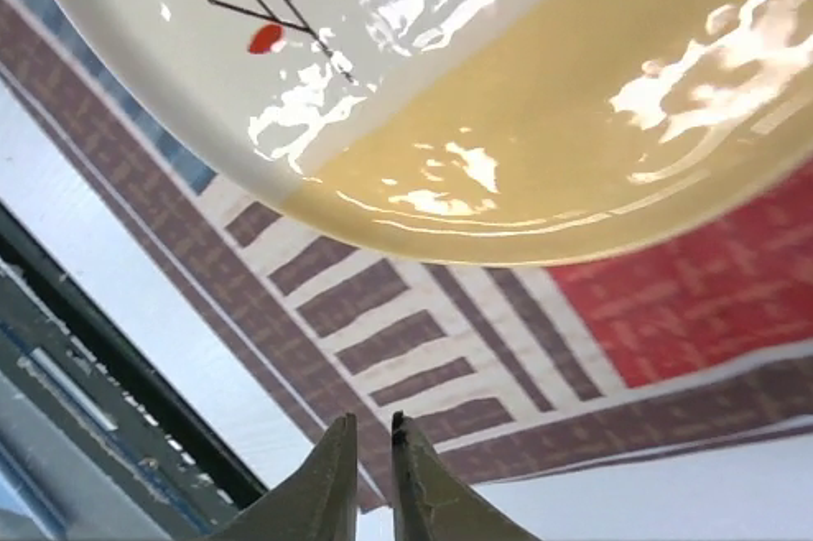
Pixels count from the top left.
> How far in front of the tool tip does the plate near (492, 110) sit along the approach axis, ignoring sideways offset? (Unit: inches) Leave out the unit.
2.7
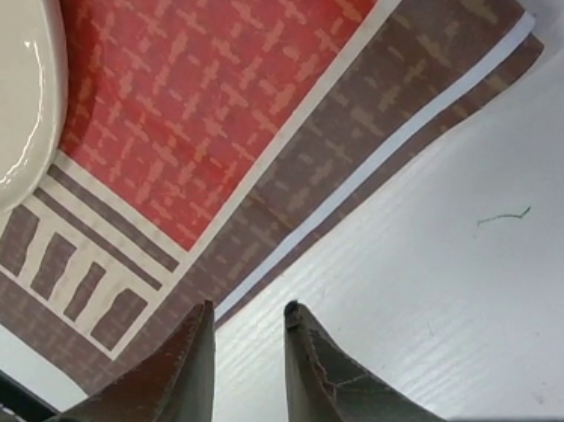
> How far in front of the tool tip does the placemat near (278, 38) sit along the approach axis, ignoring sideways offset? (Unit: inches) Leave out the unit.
3.1
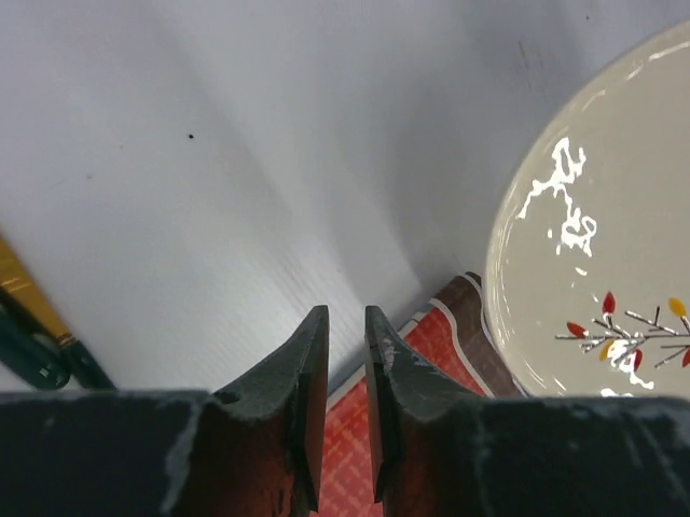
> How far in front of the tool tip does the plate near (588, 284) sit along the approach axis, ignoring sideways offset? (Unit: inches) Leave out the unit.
1.4
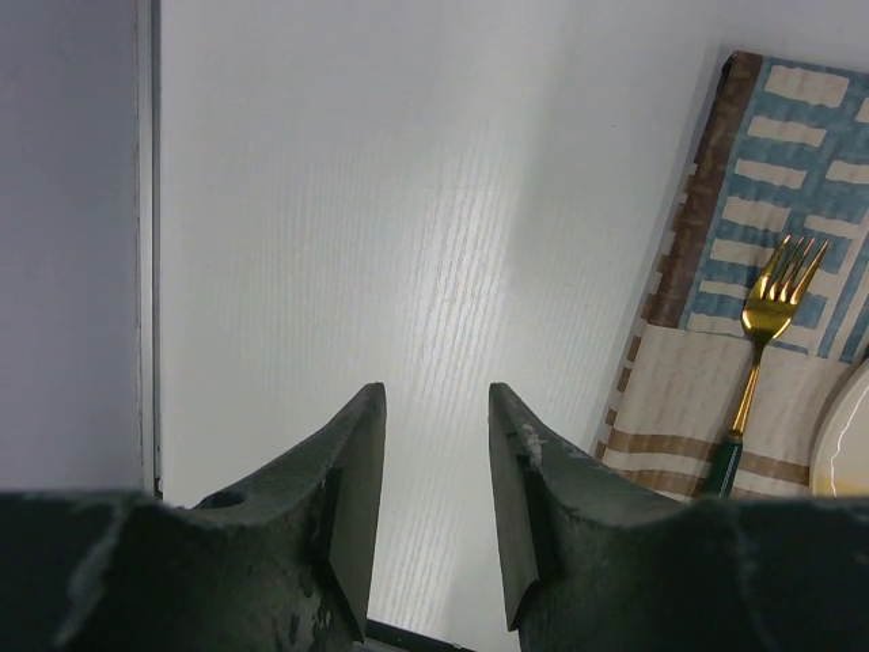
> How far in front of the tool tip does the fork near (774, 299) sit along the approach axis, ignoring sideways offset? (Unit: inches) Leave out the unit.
3.8
